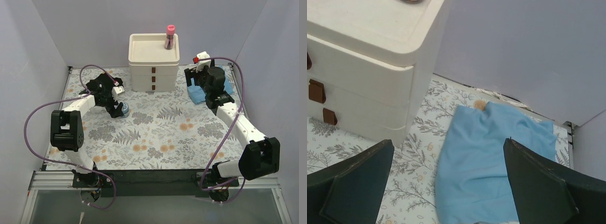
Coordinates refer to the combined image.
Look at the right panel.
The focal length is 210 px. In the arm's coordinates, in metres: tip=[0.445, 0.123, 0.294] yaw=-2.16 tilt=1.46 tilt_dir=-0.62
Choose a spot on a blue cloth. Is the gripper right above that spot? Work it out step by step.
Blue cloth: at (487, 162)
Going straight down, the gripper lands at: (412, 209)
Error right in the picture ≈ 0.139 m
Error up in the picture ≈ 0.089 m
Picture right, in the arm's axes = (cos(yaw), sin(yaw)) = (cos(-2.16), sin(-2.16)) = (-0.556, -0.831)
Picture up, in the arm's axes = (-sin(yaw), cos(yaw)) = (0.831, -0.556)
Move = error right · picture right + error up · picture up = 0.139 · (-0.556, -0.831) + 0.089 · (0.831, -0.556) = (-0.003, -0.165) m
New position = tip + move = (0.445, 0.123) + (-0.003, -0.165) = (0.442, -0.042) m
Length of the move = √((-0.003)² + (-0.165)²) = 0.165 m
Lined up (within 0.02 m)? 0.165 ≥ 0.02, so no
